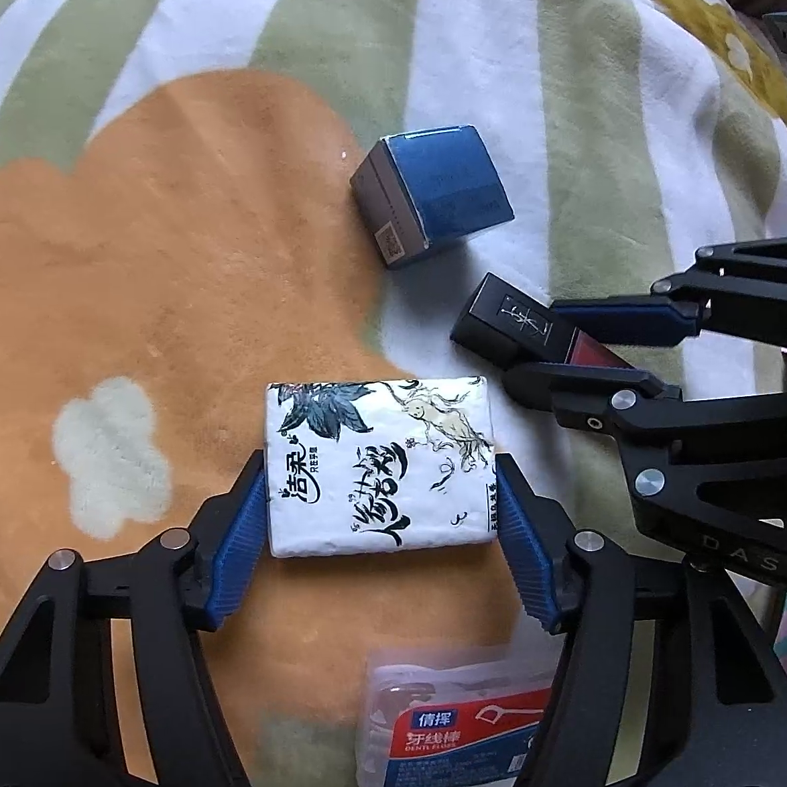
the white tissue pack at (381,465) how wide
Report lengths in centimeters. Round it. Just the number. 6
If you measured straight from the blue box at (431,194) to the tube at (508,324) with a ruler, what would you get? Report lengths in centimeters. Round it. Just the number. 5
